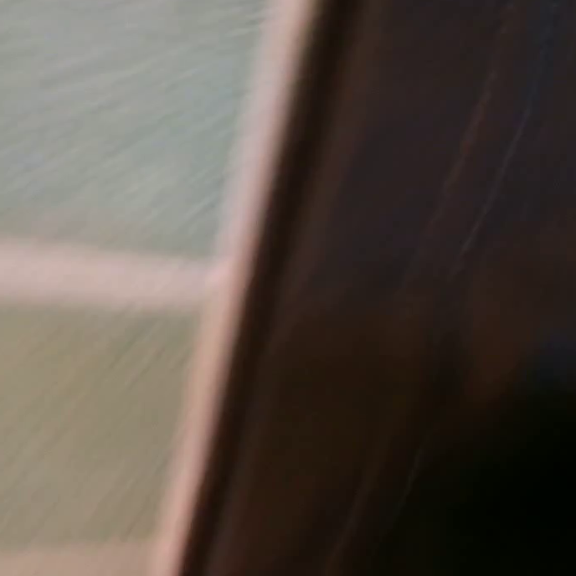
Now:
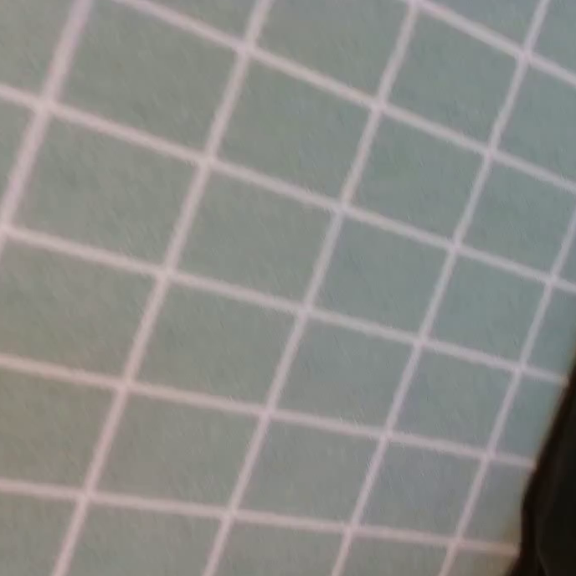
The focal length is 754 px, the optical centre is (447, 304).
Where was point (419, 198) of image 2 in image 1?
out of view
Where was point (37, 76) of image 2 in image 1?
out of view
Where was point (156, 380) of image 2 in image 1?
out of view
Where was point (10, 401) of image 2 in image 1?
out of view
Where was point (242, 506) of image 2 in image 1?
out of view
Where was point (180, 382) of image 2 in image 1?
out of view
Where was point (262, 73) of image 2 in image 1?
out of view
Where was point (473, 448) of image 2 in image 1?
out of view
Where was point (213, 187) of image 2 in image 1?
out of view
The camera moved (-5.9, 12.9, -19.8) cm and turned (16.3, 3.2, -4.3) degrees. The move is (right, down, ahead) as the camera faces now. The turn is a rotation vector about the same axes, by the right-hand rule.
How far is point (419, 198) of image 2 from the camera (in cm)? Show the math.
Match in image 1: out of view, so can't triangulate
Estimated depth ≈ 28.3 cm
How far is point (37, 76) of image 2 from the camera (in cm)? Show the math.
Match in image 1: out of view, so can't triangulate
Estimated depth ≈ 22.6 cm
